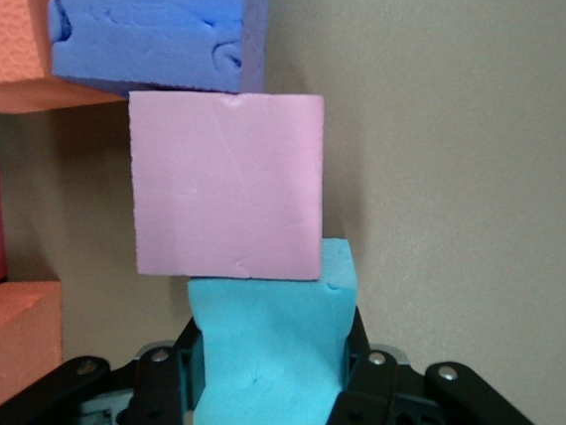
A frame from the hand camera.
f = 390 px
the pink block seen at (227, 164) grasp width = 5.7 centimetres
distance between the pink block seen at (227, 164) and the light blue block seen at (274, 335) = 5.7 centimetres
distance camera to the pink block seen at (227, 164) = 11.6 centimetres
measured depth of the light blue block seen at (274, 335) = 12.5 centimetres
